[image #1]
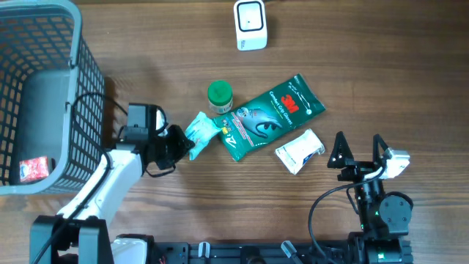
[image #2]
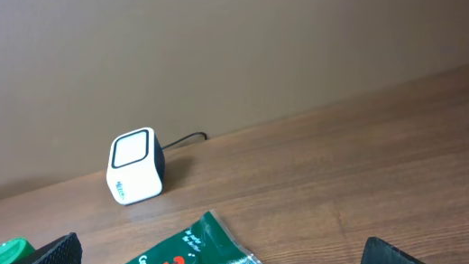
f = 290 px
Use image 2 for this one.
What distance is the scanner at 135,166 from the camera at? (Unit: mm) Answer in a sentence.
From the look of it, the scanner at 135,166 is 485 millimetres from the camera.
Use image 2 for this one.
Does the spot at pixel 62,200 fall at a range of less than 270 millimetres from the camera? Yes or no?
no
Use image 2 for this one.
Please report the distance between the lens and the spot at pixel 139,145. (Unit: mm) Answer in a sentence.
The depth of the spot at pixel 139,145 is 523 millimetres.
